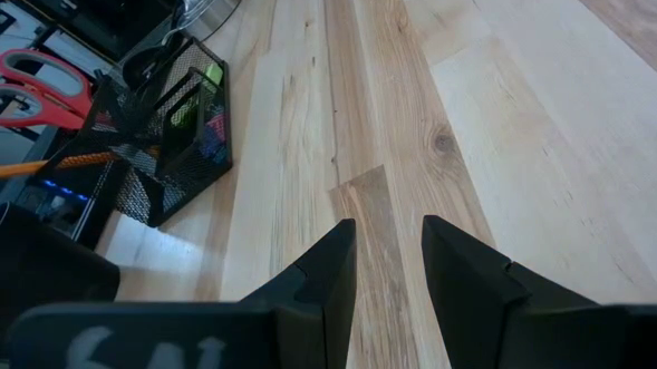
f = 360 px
gripper advance to level with the red-handled scissors at 60,106 - 8.5 inches
the red-handled scissors at 60,106 lateral position vs fingertips - 10.7 inches to the left
